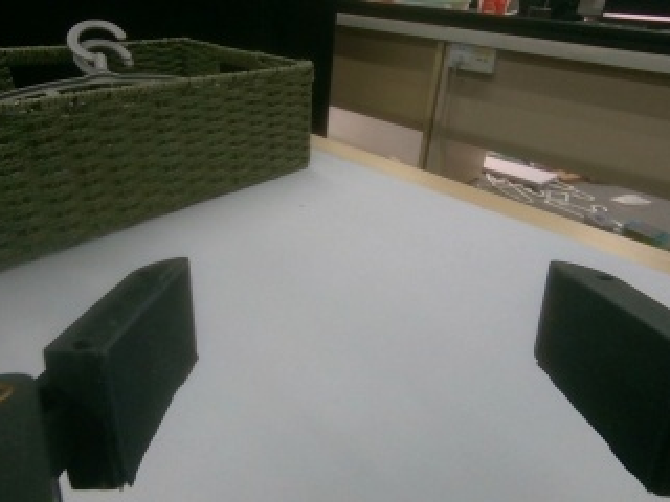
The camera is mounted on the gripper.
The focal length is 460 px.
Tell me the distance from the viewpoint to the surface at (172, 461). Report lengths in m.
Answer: 0.217 metres.
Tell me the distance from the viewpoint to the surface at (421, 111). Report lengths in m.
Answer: 1.913 metres.
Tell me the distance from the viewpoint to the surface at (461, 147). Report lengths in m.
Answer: 2.128 metres.
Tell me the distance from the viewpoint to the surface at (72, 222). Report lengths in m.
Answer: 0.364 metres.
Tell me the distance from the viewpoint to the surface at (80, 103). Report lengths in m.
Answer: 0.335 metres.
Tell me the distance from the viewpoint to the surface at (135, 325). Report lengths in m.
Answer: 0.071 metres.
